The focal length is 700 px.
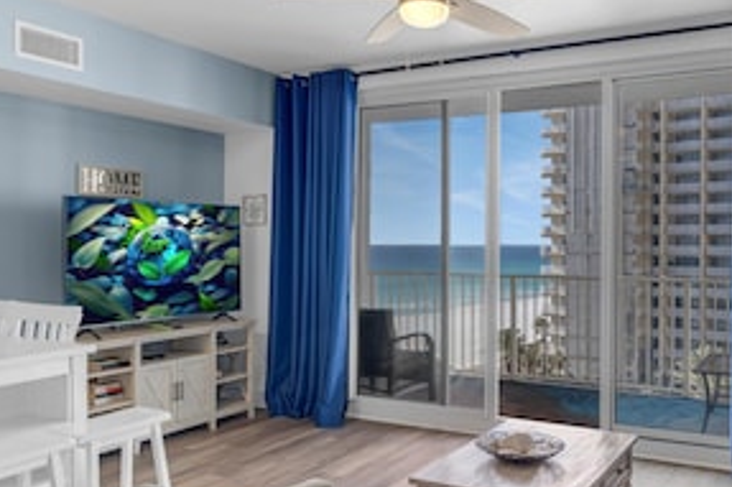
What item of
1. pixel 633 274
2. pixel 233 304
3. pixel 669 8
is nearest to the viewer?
pixel 669 8

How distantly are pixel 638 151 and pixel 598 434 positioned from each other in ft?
7.12

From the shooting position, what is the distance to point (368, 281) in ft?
17.8

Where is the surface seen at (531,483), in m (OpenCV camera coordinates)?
(0.60, 0.86, 2.45)

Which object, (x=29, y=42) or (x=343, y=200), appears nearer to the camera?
(x=29, y=42)

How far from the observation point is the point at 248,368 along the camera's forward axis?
17.6ft

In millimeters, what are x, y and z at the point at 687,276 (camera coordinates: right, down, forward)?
(2092, 215, 4337)

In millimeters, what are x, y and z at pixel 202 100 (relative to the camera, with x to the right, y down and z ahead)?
(-1060, -958, 4909)

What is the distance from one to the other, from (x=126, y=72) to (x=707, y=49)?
340 cm

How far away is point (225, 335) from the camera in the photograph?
5.60 m

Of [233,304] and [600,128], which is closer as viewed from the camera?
[600,128]

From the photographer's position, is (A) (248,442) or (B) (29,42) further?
(A) (248,442)

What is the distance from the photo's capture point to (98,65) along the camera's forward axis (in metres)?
4.20

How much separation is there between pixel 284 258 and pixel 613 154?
8.44 ft

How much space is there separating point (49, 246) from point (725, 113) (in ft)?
14.3

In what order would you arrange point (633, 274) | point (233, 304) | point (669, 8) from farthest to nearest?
point (233, 304), point (633, 274), point (669, 8)

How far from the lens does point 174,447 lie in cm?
463

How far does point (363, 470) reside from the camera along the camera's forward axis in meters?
4.09

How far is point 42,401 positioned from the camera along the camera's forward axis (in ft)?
10.6

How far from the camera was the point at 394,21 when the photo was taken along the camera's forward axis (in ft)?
9.97

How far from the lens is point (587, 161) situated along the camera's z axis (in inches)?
192

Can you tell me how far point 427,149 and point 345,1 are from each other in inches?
61.6

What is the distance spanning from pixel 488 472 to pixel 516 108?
9.36ft
